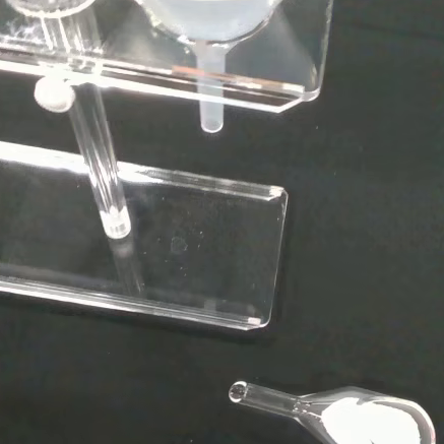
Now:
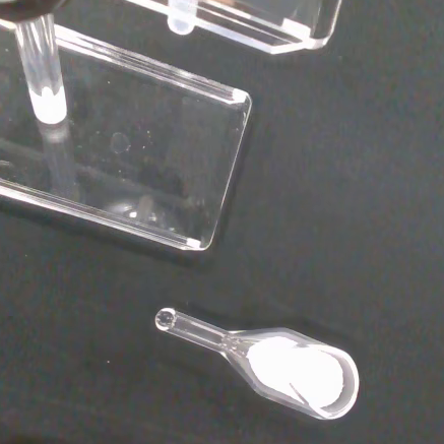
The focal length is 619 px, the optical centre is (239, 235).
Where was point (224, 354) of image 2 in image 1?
[297, 419]
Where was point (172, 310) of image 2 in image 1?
[243, 382]
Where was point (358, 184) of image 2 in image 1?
[397, 250]
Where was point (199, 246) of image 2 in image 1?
[260, 323]
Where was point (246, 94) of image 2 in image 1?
[281, 189]
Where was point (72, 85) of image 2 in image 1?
[134, 204]
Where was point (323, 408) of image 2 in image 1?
out of view
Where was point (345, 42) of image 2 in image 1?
[362, 134]
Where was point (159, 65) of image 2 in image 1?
[203, 178]
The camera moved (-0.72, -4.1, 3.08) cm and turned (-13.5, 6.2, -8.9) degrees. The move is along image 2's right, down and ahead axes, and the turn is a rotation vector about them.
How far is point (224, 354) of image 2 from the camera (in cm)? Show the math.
In image 1: (297, 419)
Lens distortion: small
Without the rotation = (297, 419) rotated by (13.5, -6.2, 8.9) degrees = (212, 270)
Shift in y = 270 - 354 = -84 px
Pixels from centre = 270 - 235 = 35 px
Depth = (focal length * move down - pixels from centre * move ahead) / shift = (619 * (-4.1) - 35 * 3.08) / (-84) = (-2537.9 - 107.8) / (-84) = -2645.7 / (-84) = 31.5 cm
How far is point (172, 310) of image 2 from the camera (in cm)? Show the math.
In image 1: (243, 382)
Lens distortion: small
Without the rotation = (243, 382) rotated by (13.5, -6.2, 8.9) degrees = (165, 228)
Shift in y = 228 - 310 = -82 px
Pixels from centre = 228 - 235 = -7 px
Depth = (focal length * move down - pixels from centre * move ahead) / shift = (619 * (-4.1) - (-7) * 3.08) / (-82) = (-2537.9 - (-21.56)) / (-82) = -2516.34 / (-82) = 30.7 cm
